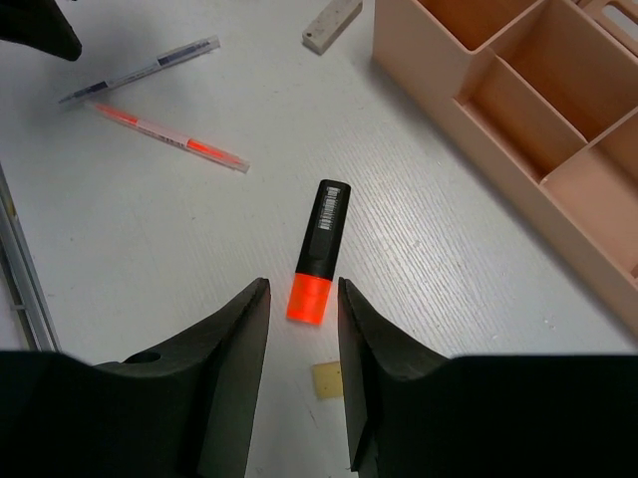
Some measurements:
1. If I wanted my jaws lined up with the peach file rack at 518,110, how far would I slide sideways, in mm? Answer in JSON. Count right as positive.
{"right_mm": 137}
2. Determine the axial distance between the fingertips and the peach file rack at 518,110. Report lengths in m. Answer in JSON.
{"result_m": 0.151}
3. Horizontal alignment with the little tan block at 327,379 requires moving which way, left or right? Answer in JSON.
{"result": "right"}
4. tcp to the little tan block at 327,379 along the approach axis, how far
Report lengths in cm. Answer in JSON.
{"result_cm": 1.5}
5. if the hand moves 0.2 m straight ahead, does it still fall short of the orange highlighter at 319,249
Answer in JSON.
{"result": false}
